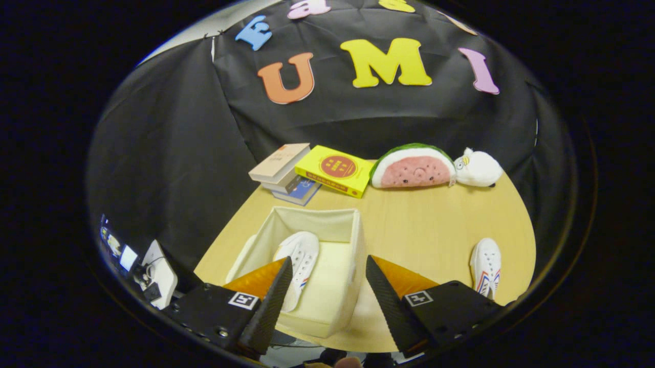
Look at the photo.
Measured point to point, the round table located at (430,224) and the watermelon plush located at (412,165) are 21.3 cm apart.
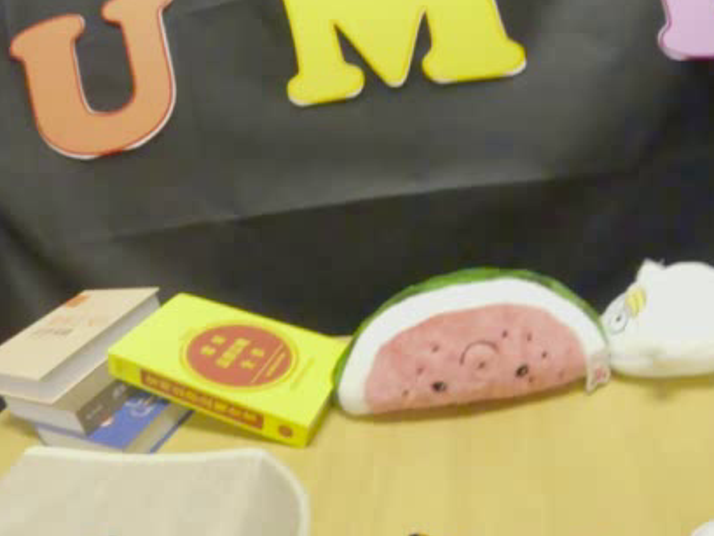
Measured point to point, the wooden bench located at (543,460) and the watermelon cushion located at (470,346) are 15.4 cm apart.
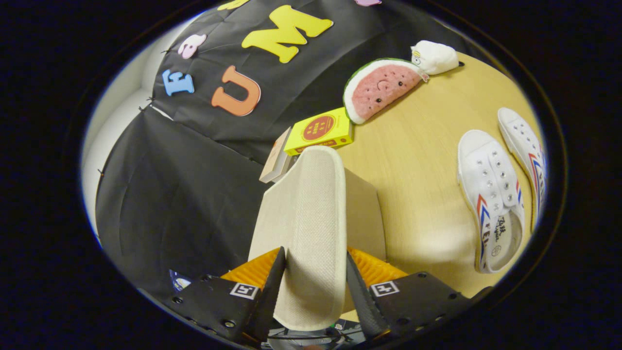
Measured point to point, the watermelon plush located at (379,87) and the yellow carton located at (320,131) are 25.6 cm apart.
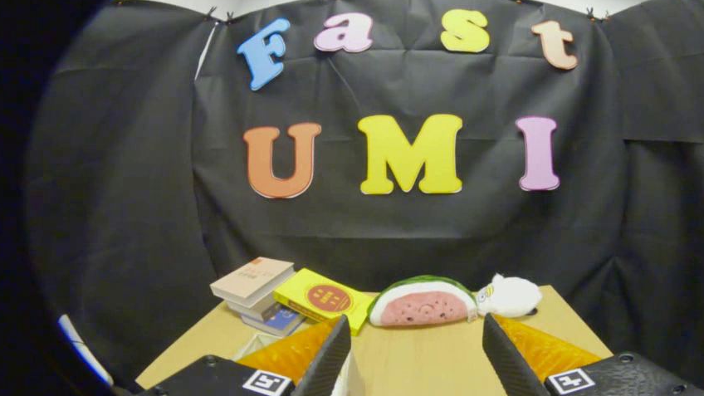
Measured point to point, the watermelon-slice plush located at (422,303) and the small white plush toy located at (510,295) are 24.3 cm apart.
